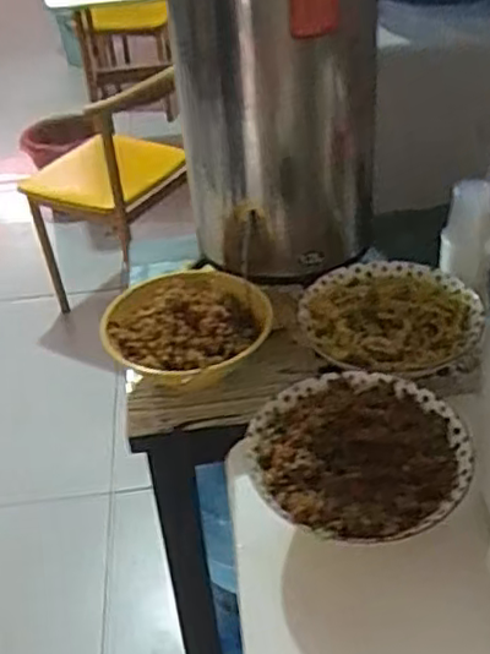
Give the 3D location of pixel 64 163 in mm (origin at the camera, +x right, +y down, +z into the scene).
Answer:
(-492, -445, 2129)

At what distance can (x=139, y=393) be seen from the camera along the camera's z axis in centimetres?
85.9

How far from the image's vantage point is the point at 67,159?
2.12 metres

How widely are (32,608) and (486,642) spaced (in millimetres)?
1379

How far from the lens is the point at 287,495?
0.64 metres

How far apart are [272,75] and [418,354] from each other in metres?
0.34

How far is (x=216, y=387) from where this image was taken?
855 millimetres

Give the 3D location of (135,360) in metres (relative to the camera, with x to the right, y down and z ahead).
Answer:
(-0.118, 0.036, 0.838)

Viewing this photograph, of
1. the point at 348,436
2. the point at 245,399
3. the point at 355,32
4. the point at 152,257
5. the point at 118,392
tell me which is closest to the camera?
the point at 348,436

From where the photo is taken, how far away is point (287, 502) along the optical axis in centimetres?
64.1

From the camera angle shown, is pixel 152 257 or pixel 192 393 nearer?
pixel 192 393

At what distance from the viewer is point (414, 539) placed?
60.6cm

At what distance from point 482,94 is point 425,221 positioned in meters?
0.19

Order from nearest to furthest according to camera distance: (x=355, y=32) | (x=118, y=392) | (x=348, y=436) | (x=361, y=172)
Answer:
(x=348, y=436)
(x=355, y=32)
(x=361, y=172)
(x=118, y=392)

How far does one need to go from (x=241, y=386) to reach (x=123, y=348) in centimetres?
13.6

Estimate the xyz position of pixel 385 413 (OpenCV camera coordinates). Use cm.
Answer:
(12.6, 7.8, 69.2)

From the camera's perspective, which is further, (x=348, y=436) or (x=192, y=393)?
(x=192, y=393)

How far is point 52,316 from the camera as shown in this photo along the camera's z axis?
2.28 meters

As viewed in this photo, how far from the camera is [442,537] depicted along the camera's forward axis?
1.990 ft

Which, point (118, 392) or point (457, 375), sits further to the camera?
point (118, 392)

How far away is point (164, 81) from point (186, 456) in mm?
1178

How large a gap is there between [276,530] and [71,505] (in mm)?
1124

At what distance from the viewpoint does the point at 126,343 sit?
0.85 metres
